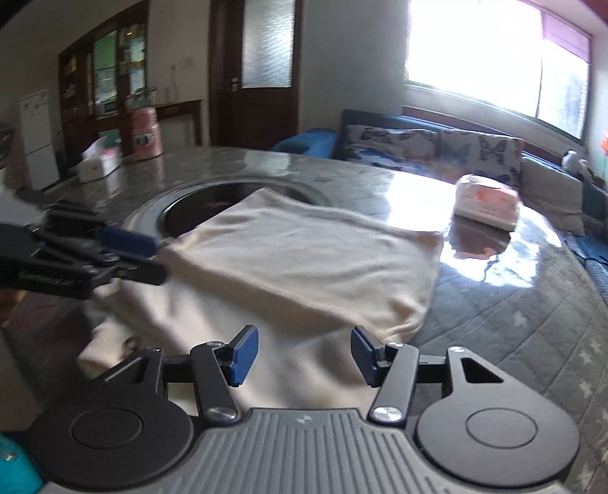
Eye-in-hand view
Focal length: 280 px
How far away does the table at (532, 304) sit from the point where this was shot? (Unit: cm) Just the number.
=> 24.2
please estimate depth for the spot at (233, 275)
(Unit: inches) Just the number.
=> 9.2
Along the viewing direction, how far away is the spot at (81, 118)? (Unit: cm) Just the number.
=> 267.6
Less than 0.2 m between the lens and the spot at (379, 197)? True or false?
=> false
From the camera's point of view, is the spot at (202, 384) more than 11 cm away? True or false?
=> false
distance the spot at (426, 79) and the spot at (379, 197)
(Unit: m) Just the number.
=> 2.491
